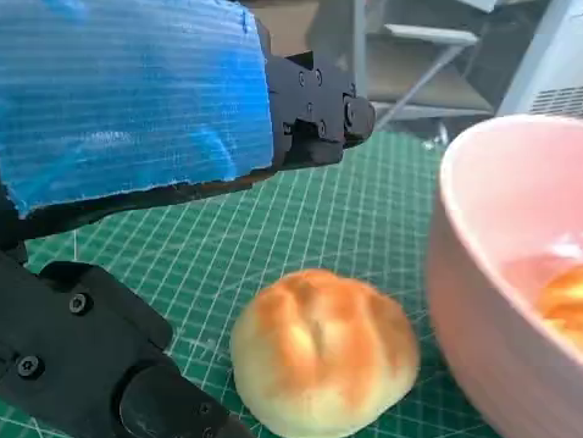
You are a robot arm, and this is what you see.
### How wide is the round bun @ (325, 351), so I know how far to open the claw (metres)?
approx. 0.078 m

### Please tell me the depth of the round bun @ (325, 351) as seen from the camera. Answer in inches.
approx. 6.9 in

